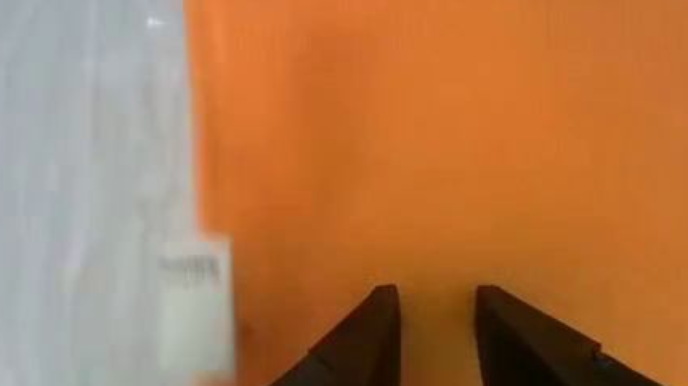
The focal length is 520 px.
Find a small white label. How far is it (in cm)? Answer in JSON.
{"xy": [198, 308], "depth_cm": 12.0}
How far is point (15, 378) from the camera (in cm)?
12.0
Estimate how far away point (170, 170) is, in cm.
12.3
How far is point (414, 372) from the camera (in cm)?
11.4
